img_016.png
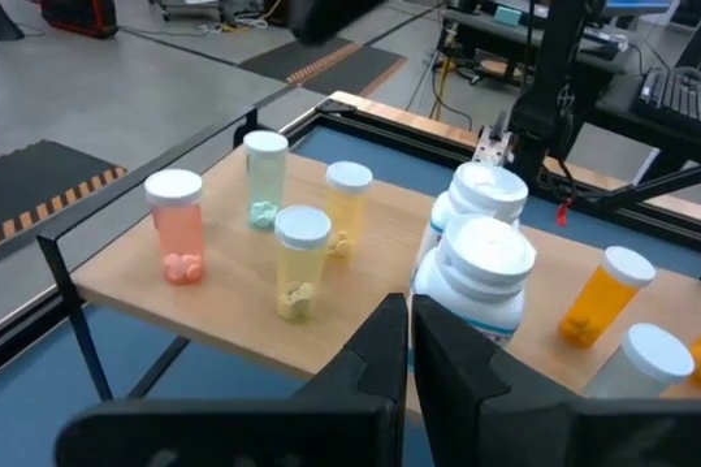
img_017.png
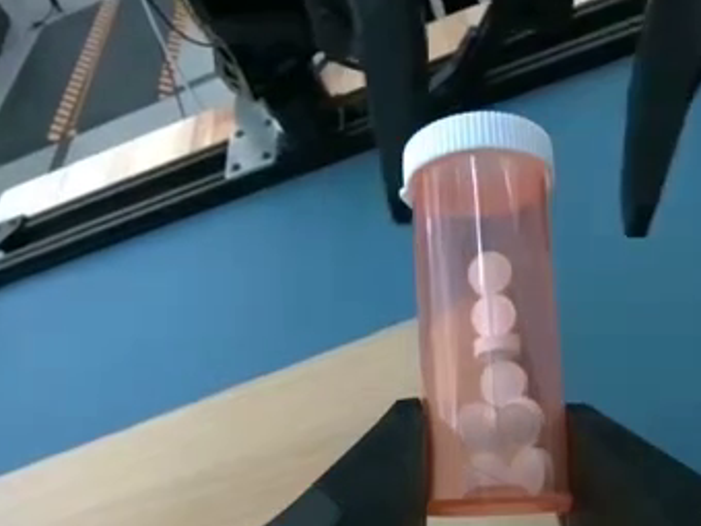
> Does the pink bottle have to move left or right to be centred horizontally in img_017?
Left
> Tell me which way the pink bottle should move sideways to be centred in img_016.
Right
